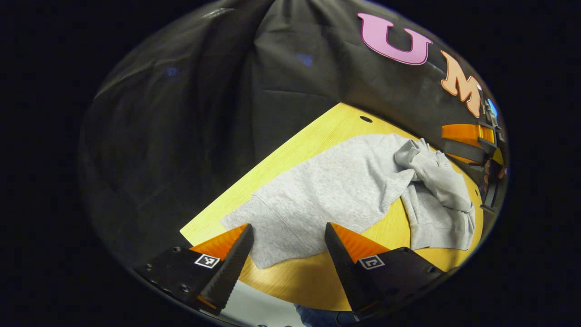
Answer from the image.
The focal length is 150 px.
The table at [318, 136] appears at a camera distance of 13.5 inches.
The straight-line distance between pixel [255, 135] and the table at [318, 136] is 16.7 inches.
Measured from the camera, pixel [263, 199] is 7.0 inches away.
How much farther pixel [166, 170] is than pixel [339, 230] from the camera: 6.6 inches.
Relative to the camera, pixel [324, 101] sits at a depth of 22.6 inches.
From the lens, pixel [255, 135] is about 26.7 inches away.
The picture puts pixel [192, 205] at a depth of 17.2 inches.
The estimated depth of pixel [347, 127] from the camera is 16.1 inches.
